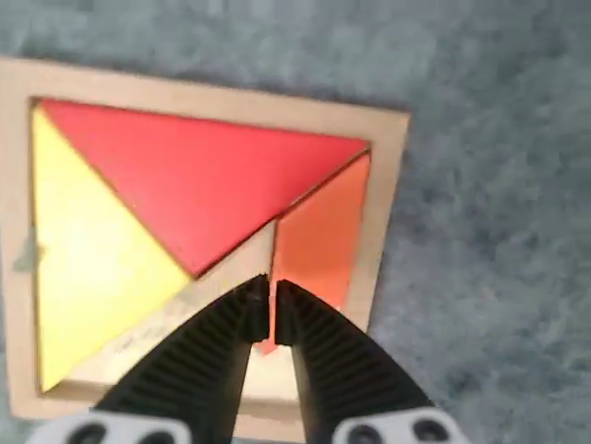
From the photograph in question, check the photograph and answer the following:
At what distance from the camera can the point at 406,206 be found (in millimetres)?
140

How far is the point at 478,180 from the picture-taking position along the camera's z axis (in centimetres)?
13.8

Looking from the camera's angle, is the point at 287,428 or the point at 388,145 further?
the point at 287,428

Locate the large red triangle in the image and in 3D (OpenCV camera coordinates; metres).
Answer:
(212, 176), at (-0.028, -0.014, 0.126)

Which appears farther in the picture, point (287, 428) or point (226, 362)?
point (287, 428)

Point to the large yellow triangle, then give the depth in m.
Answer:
(83,249), 0.132 m

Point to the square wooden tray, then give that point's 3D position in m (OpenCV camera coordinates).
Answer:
[387,185], at (0.026, -0.012, 0.130)

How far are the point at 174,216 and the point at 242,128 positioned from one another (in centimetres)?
3.4

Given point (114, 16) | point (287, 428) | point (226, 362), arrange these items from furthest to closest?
point (287, 428)
point (114, 16)
point (226, 362)

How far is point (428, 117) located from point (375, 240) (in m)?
0.043

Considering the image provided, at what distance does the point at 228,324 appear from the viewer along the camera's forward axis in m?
0.107

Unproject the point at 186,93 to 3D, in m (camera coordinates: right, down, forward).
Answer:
(-0.034, -0.037, 0.121)

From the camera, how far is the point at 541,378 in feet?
0.514

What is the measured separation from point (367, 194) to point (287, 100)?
0.038 m

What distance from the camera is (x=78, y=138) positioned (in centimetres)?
12.2

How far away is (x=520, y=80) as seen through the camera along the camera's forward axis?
0.426 feet

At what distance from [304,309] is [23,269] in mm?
91

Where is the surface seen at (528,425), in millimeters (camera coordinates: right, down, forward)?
(87, 79, 162)

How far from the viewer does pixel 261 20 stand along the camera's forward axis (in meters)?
0.124

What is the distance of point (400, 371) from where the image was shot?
0.091 meters
